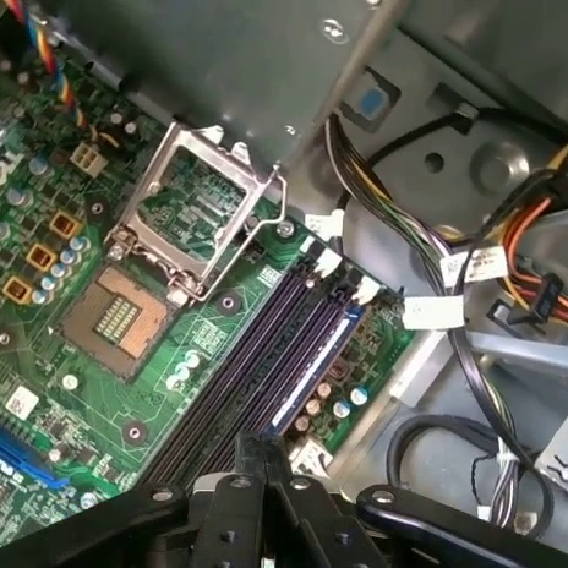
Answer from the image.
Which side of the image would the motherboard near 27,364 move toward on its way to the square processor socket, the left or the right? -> Right.
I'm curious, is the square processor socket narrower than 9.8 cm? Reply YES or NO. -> YES.
